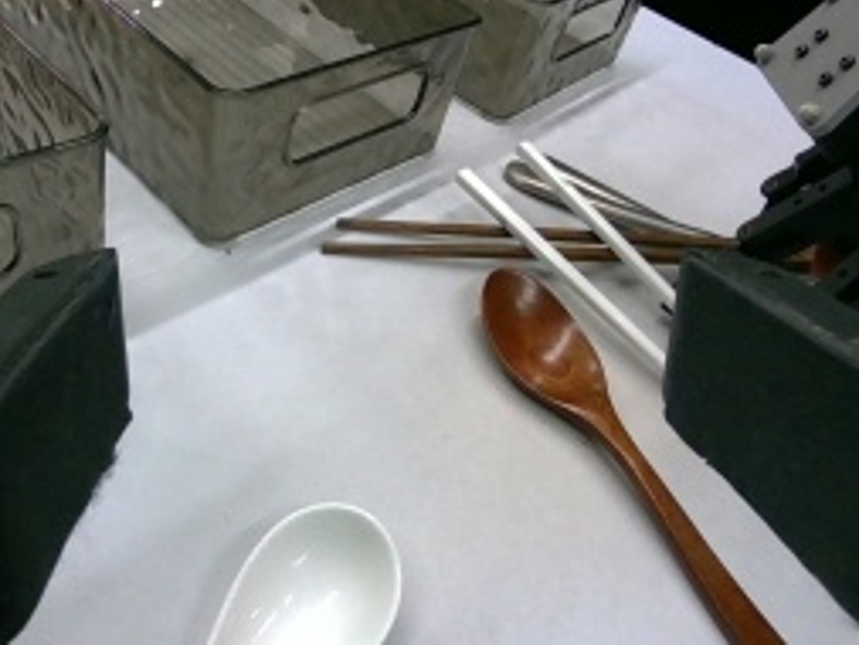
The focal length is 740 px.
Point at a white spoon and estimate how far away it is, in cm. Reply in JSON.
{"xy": [307, 578], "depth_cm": 20.4}
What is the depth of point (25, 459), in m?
0.070
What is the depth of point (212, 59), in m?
0.419
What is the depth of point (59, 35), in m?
0.340
